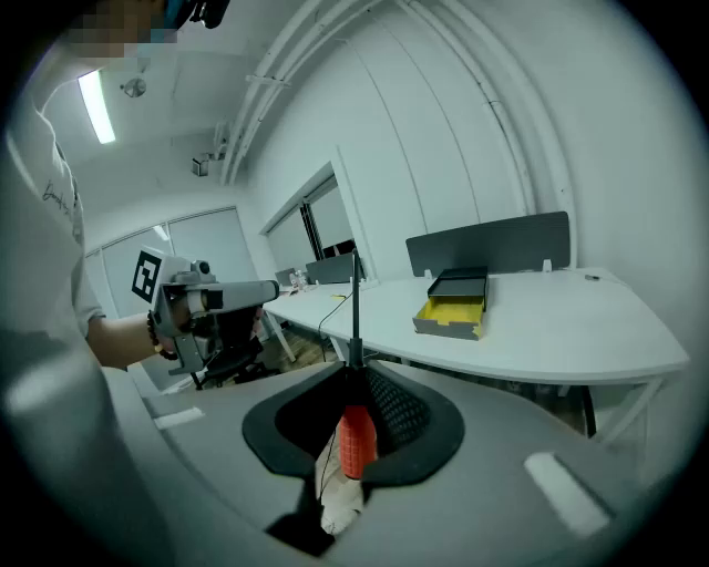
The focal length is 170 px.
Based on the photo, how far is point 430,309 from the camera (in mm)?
574

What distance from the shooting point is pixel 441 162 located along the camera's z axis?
0.73 meters

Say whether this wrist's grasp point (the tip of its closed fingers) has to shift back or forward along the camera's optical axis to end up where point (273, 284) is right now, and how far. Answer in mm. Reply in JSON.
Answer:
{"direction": "forward", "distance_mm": 77}

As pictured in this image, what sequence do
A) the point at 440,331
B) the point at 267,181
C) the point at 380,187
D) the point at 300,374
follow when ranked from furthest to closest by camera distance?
the point at 267,181, the point at 380,187, the point at 440,331, the point at 300,374

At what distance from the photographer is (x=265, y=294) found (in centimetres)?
17.7

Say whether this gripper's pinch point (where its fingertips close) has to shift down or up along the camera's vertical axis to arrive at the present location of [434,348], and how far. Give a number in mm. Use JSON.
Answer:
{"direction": "down", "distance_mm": 131}

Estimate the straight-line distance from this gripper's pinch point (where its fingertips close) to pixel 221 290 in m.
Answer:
0.15

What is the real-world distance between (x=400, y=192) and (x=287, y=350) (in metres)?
1.86

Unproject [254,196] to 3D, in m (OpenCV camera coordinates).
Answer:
(-1.730, -1.416, 2.406)

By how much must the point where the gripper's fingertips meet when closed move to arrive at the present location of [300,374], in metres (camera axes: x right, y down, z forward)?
(-0.024, 0.000, -0.023)

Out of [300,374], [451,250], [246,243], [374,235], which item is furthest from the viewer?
[246,243]

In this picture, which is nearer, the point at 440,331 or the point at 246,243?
the point at 440,331

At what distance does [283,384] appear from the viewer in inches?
2.73

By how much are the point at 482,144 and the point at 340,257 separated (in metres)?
1.19

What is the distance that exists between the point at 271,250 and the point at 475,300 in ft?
9.95

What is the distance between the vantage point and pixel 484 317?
1.441 feet

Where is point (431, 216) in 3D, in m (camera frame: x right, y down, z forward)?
(0.435, -0.369, 0.888)

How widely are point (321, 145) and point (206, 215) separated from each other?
227.6 centimetres

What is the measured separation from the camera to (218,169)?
6.645ft

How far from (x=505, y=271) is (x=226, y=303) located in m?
0.96

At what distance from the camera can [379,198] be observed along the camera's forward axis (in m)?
1.06

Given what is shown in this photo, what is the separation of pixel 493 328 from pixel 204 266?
0.65 m

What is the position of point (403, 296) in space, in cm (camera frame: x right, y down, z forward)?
(23.1, 7.9, 79.6)

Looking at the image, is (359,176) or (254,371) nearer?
(359,176)

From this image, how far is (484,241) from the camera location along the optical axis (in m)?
0.65

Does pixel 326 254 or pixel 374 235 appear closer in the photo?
pixel 374 235

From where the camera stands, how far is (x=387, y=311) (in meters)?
0.70
